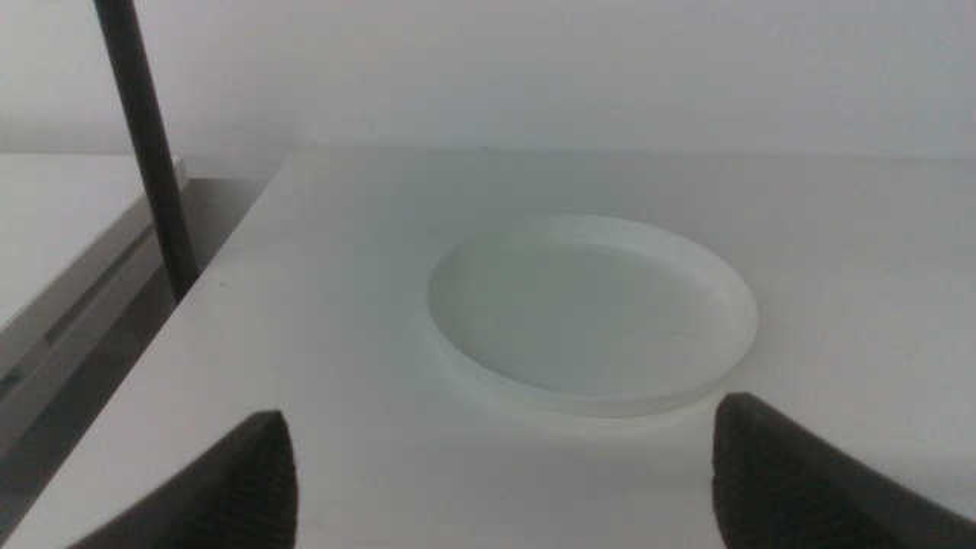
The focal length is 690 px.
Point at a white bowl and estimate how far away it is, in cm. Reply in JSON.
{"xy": [595, 313], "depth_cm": 40.3}
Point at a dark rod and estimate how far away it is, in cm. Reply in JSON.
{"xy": [174, 226], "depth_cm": 43.1}
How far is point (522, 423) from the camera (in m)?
0.330
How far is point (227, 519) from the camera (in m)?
0.091
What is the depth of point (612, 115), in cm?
60.1
